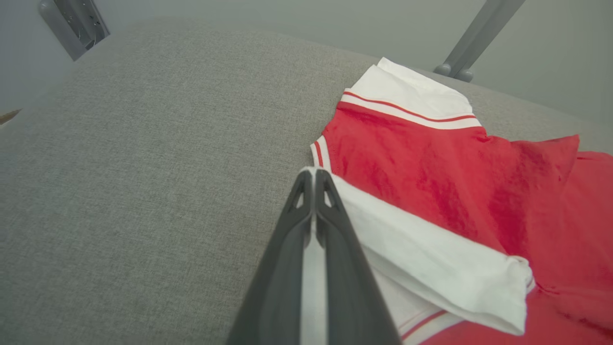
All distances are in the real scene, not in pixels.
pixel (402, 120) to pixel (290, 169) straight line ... 12.7 cm
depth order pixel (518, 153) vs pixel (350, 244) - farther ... pixel (518, 153)
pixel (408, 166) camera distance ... 21.2 cm
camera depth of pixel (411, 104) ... 25.2 cm
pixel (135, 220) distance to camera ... 16.5 cm
